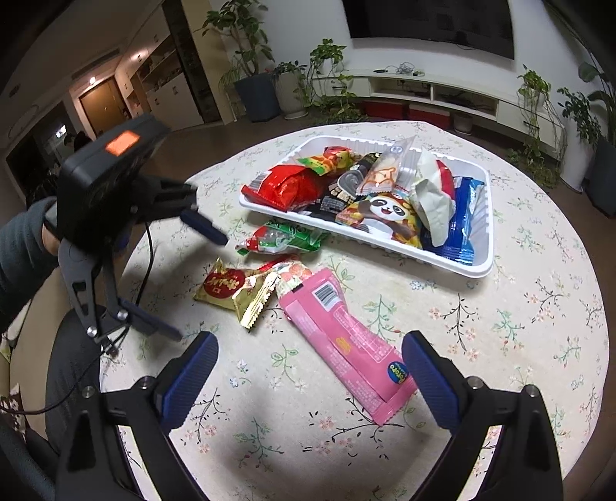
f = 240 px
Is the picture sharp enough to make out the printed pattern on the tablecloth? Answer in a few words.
Yes, it's clear enough.
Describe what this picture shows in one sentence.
Two grippers are at a round table with a floral cloth, where wrapped snacks lie in and beside a white plastic tray, in a living room with potted plants.
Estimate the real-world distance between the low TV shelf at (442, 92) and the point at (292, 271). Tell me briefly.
~204.2 cm
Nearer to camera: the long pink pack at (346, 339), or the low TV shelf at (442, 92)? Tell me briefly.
That's the long pink pack.
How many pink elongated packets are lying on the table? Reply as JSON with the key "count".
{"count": 1}
